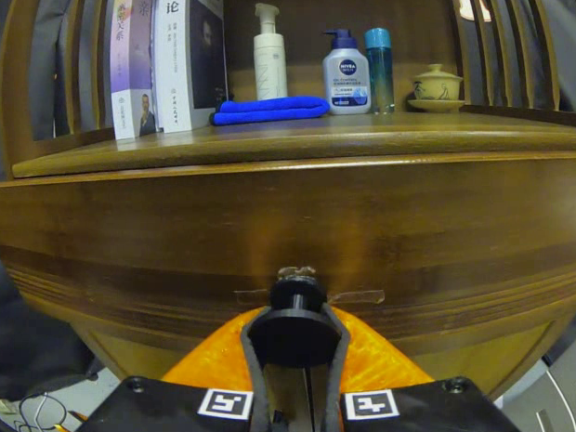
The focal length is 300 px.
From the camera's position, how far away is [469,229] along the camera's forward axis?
5.51 inches

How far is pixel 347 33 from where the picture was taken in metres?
0.32

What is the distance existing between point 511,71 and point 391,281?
0.34 metres

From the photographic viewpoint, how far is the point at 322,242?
151mm

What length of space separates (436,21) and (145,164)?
1.713 feet

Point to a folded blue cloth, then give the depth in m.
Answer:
(269, 110), 0.322 m

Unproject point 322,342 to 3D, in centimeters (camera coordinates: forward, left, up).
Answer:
(12.0, -1.4, -6.2)

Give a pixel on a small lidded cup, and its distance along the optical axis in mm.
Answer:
(436, 87), 345 mm

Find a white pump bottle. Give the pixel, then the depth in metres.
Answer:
(269,53), 0.341 metres

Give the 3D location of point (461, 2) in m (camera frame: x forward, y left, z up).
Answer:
(0.312, -0.280, 0.393)

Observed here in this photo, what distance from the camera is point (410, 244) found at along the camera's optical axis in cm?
14.7

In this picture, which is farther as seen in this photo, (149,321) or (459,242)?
(149,321)

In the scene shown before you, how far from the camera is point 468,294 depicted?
0.505 ft

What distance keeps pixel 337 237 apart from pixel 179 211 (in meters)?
0.08

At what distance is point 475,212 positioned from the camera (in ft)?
0.45

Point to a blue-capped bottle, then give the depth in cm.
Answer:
(346, 73), 33.9 cm

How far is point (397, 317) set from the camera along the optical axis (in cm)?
16.2

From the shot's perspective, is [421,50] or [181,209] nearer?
[181,209]

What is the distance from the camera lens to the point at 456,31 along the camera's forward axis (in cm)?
35.9

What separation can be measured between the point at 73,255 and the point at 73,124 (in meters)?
0.20

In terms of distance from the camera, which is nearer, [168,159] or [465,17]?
[168,159]

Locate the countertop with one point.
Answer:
(316, 140)

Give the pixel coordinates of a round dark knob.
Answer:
[296, 317]
